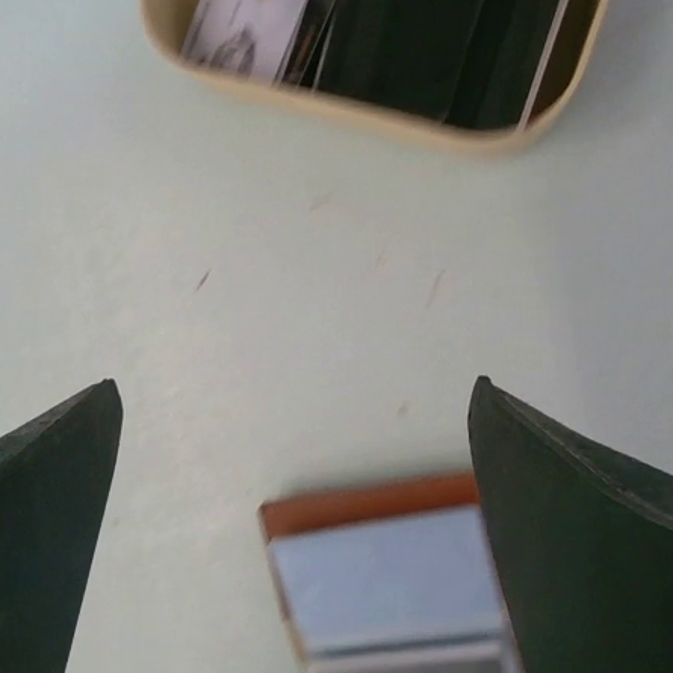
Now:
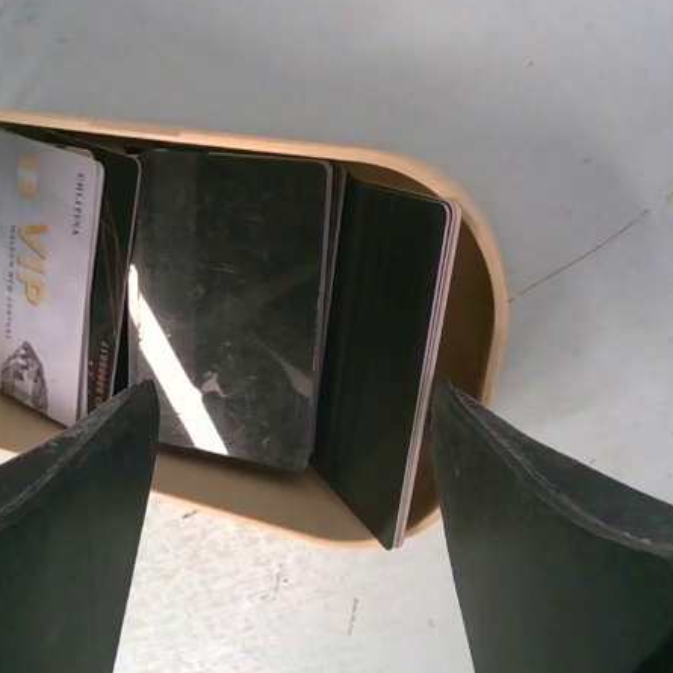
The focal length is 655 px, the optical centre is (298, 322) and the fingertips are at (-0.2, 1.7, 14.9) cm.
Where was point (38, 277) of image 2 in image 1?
out of view
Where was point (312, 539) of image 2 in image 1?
[449, 138]
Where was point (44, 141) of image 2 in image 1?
out of view
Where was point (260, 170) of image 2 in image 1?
out of view
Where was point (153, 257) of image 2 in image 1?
out of view
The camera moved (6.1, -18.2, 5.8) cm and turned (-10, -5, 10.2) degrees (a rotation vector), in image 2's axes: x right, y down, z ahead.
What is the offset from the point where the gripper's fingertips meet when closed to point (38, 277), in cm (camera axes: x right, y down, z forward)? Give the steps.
Match in image 1: out of view, so can't triangulate
Depth ≈ 19.9 cm
Right of the camera = (x − centre x) × depth ÷ focal length = (38 − 298) × 19.9 ÷ 655 = -7.9 cm
Down from the camera = (y − centre y) × depth ÷ focal length = (277 − 322) × 19.9 ÷ 655 = -1.4 cm
From the fingertips = (right, down, depth) − fingertips = (-7.9, -1.4, 19.9) − (-0.2, 1.7, 14.9) = (-7.7, -3.1, 5.0) cm
Between the fingers? no
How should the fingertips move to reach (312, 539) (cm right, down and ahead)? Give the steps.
Match in image 1: (449, 138)
Lens distortion: small
Corrected for the turn = (449, 138) rotated by (10, 5, -10.2) degrees = (474, -31)
Disparity in y = -31 − 539 = -570 px
Pixels from centre = -31 − 322 = -353 px
Depth = (focal length × move down − pixels from centre × move ahead) ÷ disparity = (655 × (-18.2) − (-353) × 5.8) ÷ (-570) = (-11921 − (-2047.4)) ÷ (-570) = -9873.6 ÷ (-570) = 17.3 cm
Right of the camera = (x − centre x) × depth ÷ focal length = (312 − 298) × 17.3 ÷ 655 = 0.4 cm
Down from the camera = (y − centre y) × depth ÷ focal length = (539 − 322) × 17.3 ÷ 655 = 5.7 cm
From the fingertips = (right, down, depth) − fingertips = (0.4, 5.7, 17.3) − (-0.2, 1.7, 14.9) = (0.6, 4.0, 2.4) cm
Between the fingers? no
